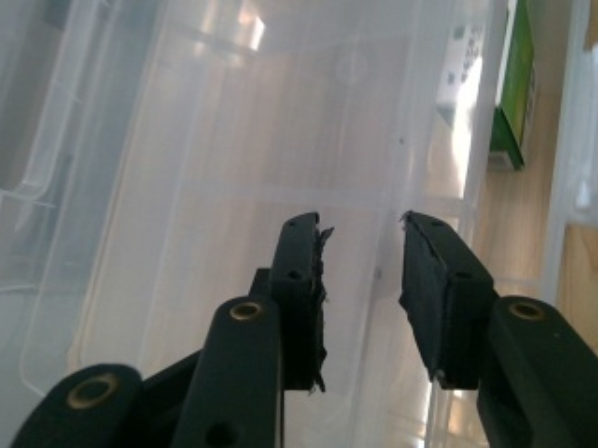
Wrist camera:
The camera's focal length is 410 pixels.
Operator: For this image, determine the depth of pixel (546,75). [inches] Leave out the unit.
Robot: 9.5
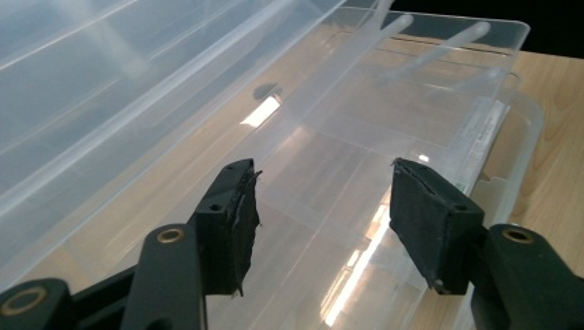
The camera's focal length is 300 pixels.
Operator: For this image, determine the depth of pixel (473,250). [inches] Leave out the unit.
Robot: 2.7
